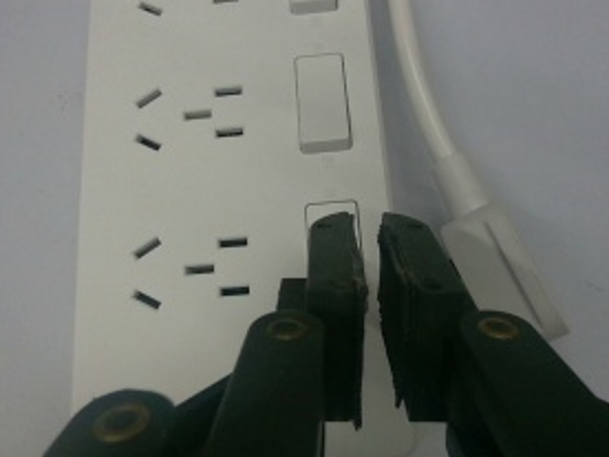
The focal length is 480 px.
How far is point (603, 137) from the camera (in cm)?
15.0
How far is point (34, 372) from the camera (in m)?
0.147
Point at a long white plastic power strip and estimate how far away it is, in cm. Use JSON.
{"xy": [234, 131], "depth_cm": 13.3}
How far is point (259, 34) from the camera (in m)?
0.140
